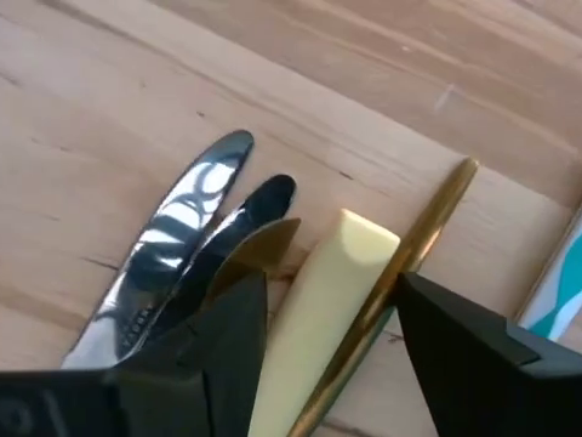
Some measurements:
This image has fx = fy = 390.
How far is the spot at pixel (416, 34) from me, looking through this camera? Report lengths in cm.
approximately 10.7 centimetres
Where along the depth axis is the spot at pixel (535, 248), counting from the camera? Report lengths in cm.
approximately 11.6 centimetres
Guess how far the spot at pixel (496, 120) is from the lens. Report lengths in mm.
approximately 110 millimetres
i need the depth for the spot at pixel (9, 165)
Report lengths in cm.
approximately 10.9 centimetres
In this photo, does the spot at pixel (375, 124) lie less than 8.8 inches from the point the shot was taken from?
yes
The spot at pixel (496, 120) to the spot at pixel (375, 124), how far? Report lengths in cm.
approximately 3.5 centimetres
